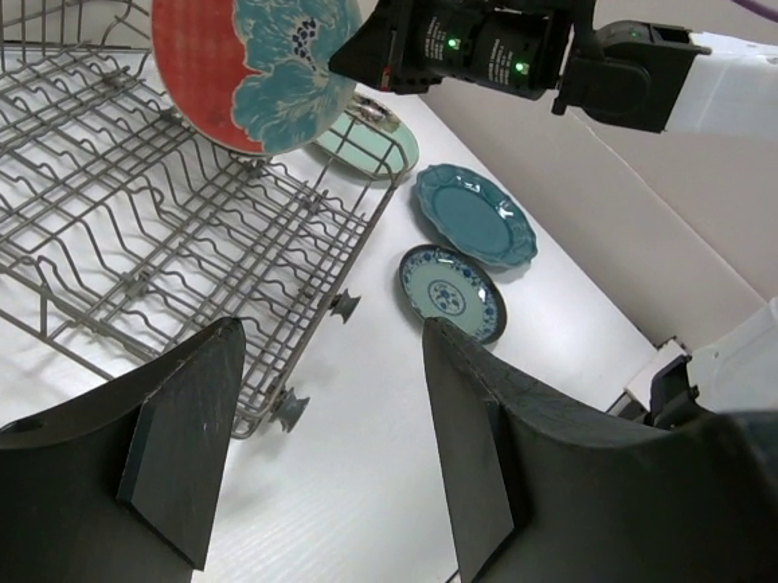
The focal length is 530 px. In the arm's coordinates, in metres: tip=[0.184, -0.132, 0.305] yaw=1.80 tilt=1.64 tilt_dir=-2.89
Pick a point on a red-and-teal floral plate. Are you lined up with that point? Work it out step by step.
Red-and-teal floral plate: at (255, 39)
Where the gripper would land if it went straight down: (162, 572)
Offset right in the image ≈ -0.038 m, ignoring height (the point only appears right of the landing spot because of the viewpoint)
Offset up in the image ≈ 0.410 m
Image right, in the arm's axes = (cos(yaw), sin(yaw)) = (cos(1.80), sin(1.80)) = (-0.227, 0.974)
Image up, in the arm's axes = (-sin(yaw), cos(yaw)) = (-0.974, -0.227)
Move = offset right × image right + offset up × image up = -0.038 × (-0.227, 0.974) + 0.410 × (-0.974, -0.227) = (-0.391, -0.130) m
New position = tip + move = (0.184, -0.132) + (-0.391, -0.130) = (-0.207, -0.262) m
Distance to move = √((-0.391)² + (-0.130)²) = 0.412 m
Lined up (within 0.02 m)? 0.412 ≥ 0.02, so no
